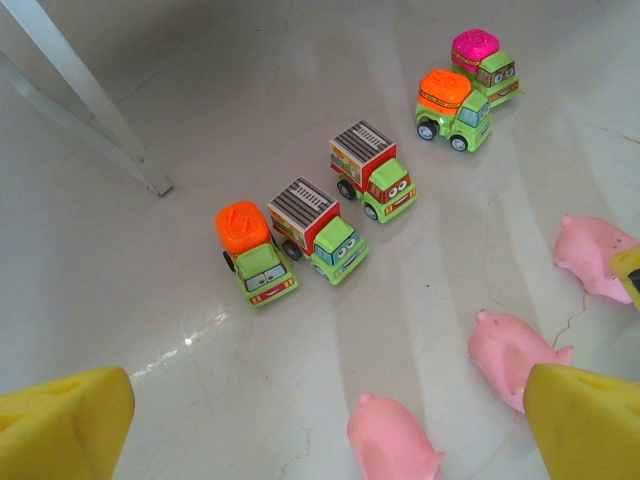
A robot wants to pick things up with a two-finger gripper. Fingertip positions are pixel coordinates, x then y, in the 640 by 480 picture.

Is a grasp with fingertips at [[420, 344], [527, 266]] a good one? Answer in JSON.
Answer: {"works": false, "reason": "slips"}

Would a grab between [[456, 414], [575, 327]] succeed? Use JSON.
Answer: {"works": true}

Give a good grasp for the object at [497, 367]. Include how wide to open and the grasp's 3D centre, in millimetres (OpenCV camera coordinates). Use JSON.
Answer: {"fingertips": [[453, 309], [555, 405]], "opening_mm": 58, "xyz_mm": [84, 53, 182]}

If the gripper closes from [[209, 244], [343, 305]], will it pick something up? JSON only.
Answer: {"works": true}

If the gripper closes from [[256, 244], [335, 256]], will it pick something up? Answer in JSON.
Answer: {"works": false, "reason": "too_narrow"}

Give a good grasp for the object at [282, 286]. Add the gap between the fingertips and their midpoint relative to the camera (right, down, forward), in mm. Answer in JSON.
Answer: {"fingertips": [[219, 248], [376, 253]], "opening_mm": 90, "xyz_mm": [-14, 6, 221]}

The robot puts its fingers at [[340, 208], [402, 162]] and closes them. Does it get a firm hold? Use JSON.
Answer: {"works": true}

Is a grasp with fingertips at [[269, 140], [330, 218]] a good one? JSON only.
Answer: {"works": false, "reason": "misses"}

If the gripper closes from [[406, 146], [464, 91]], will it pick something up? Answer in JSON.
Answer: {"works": true}

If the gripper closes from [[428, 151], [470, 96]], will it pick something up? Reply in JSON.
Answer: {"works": true}

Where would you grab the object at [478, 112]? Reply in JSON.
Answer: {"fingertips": [[409, 107], [494, 140]]}

